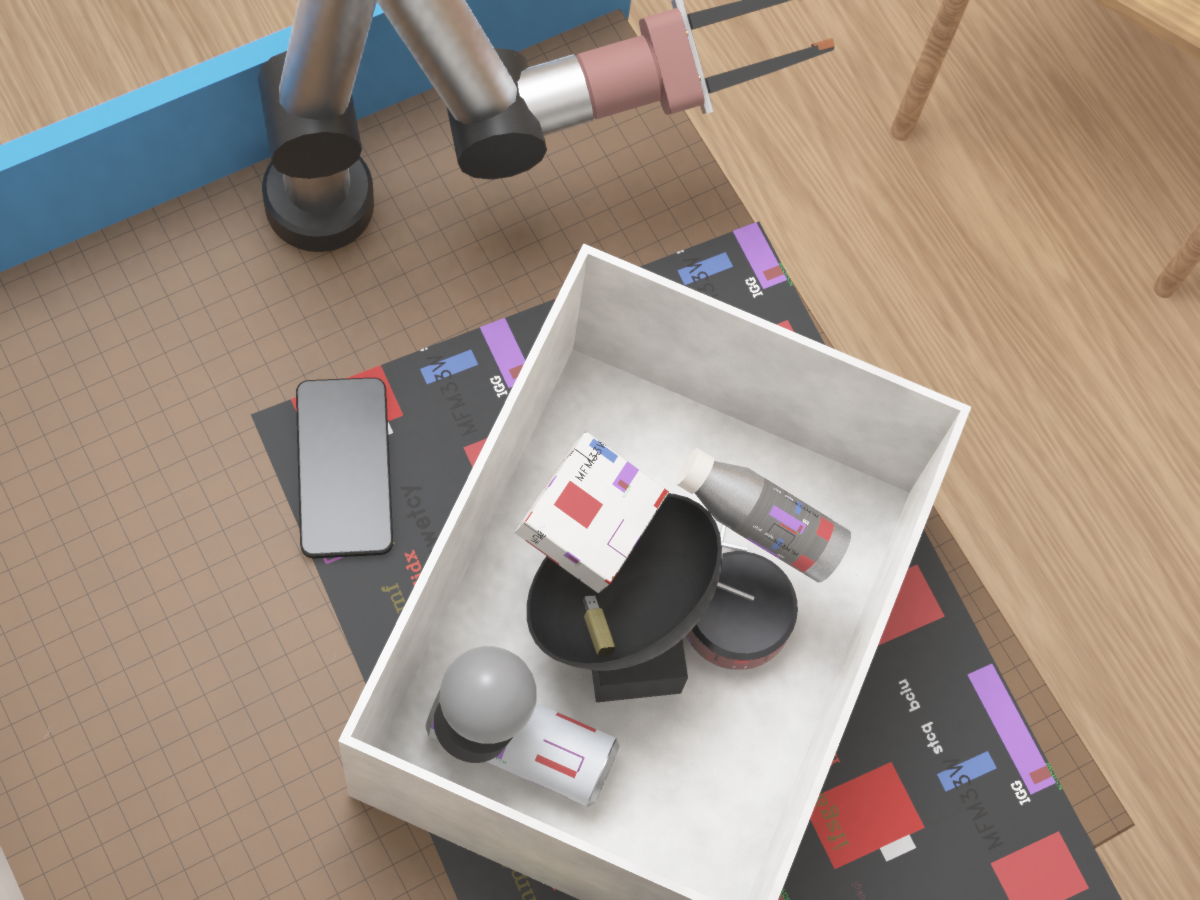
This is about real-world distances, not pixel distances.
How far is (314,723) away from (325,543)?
13.7 centimetres

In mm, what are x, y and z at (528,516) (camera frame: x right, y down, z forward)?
(-50, 46, 1417)

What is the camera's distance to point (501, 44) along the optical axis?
1692 millimetres

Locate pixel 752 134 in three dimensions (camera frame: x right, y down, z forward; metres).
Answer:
(0.191, -0.396, 2.548)

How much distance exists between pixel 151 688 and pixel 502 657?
28.9 centimetres

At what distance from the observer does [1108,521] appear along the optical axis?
2.392 metres

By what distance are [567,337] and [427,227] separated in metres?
0.180

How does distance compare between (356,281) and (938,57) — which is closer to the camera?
(356,281)

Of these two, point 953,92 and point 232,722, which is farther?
point 953,92

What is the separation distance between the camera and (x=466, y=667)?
4.505 feet

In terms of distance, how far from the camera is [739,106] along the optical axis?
2.562 metres

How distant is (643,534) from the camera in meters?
1.494

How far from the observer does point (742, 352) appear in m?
1.497

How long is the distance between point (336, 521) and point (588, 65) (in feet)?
1.283

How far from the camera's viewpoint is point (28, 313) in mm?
1595

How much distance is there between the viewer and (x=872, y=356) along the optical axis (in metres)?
2.448

